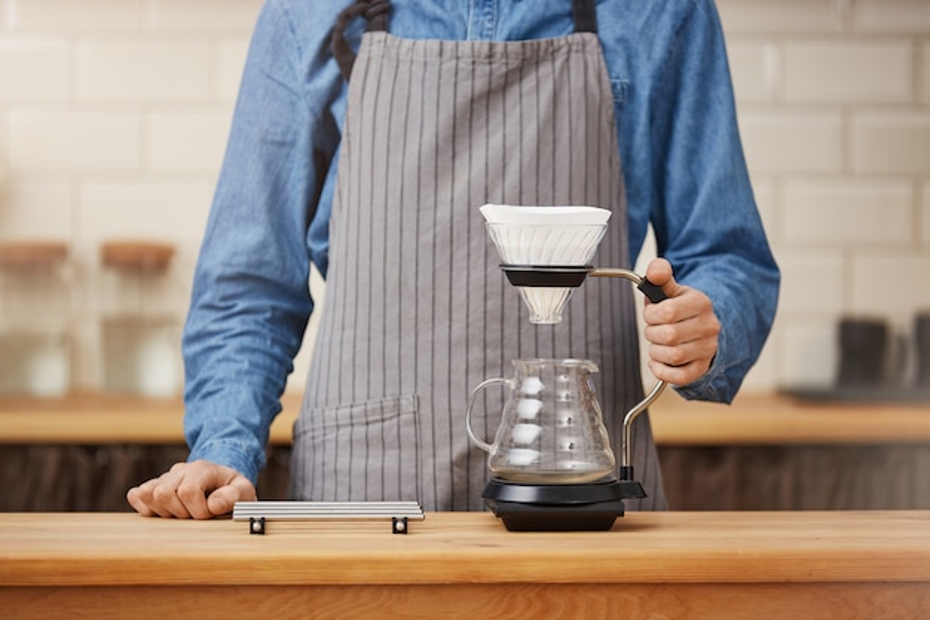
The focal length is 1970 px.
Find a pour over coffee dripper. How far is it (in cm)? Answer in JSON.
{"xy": [545, 292], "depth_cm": 171.1}
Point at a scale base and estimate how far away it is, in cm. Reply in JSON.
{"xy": [559, 504], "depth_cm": 170.0}
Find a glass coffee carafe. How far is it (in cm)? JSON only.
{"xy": [547, 425], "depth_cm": 172.7}
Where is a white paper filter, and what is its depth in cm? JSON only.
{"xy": [545, 246], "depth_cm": 167.7}
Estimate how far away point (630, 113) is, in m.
2.04
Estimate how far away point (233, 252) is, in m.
2.04
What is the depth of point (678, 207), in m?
2.05
